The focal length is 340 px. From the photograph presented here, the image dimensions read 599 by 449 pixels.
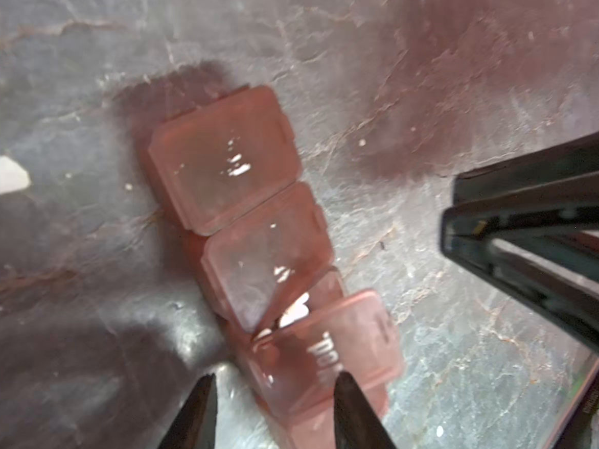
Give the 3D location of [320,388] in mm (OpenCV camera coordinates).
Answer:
(6, 46, 109)

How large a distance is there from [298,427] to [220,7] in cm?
12.7

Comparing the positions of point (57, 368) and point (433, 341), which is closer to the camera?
point (57, 368)

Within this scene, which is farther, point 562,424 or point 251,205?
point 562,424

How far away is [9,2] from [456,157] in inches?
8.01

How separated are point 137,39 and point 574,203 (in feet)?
0.41

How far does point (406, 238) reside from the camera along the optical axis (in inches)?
6.86

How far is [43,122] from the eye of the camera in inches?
3.23

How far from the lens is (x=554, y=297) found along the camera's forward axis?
0.342 feet

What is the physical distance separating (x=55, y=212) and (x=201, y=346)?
0.06 metres

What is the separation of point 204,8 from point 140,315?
92 millimetres

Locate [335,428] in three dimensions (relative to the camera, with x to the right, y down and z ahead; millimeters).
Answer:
(10, 54, 104)

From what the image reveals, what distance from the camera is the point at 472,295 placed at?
21.5 centimetres

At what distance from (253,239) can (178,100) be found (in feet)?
0.16

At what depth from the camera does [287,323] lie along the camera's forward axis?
10.3 cm

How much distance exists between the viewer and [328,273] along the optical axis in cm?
11.3

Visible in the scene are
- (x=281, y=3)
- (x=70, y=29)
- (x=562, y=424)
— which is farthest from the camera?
(x=562, y=424)

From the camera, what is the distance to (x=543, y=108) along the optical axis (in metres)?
0.28

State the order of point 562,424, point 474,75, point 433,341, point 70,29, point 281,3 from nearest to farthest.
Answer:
point 70,29
point 281,3
point 433,341
point 474,75
point 562,424

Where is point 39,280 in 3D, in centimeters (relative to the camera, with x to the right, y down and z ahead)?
(-6.6, 1.3, 8.4)

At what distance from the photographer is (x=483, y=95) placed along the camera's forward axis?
8.61 inches

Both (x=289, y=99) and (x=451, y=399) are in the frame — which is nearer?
(x=289, y=99)

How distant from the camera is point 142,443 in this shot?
10.1cm
